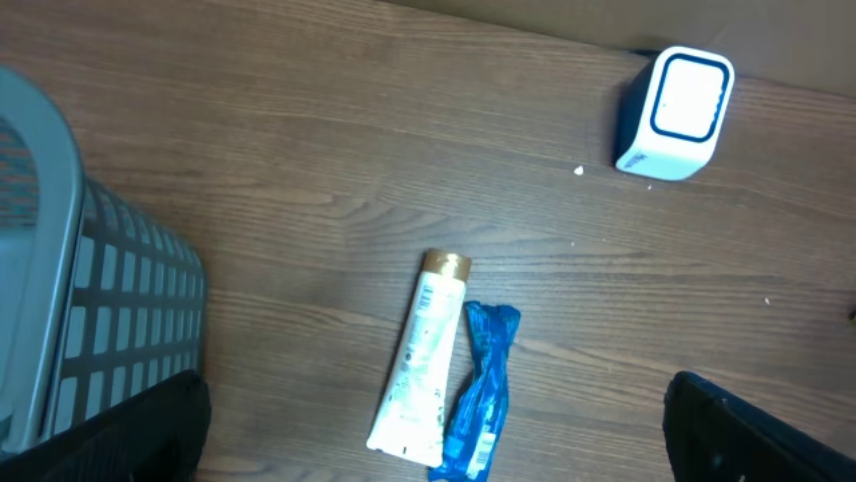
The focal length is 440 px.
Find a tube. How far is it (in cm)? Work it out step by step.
Position in the image: (405, 435)
Edges: (402, 456), (462, 258)
Size in pixels = sqrt((462 - 402)**2 + (456 - 258)**2) = 207 px
True size ~ 20.8 cm
Distance = focal length * true size / size in pixels = 440 * 20.8 / 207 = 44.2 cm
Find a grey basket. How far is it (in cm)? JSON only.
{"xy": [102, 275], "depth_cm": 24.1}
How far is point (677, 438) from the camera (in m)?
0.083
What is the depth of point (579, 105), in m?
0.531
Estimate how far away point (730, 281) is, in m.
0.509
